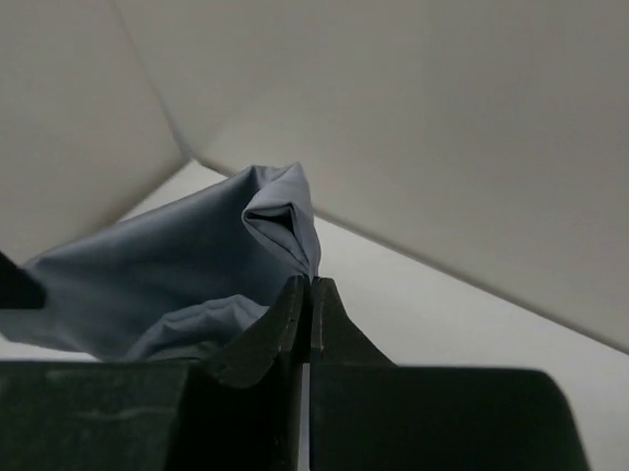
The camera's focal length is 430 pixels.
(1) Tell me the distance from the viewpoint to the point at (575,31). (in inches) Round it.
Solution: 12 in
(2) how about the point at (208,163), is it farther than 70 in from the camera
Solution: Nope
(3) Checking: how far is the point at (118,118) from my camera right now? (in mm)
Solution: 714 mm
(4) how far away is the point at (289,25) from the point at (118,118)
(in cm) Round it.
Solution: 39 cm
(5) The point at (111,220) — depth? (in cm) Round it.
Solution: 78 cm
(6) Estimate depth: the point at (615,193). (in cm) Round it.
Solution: 37 cm
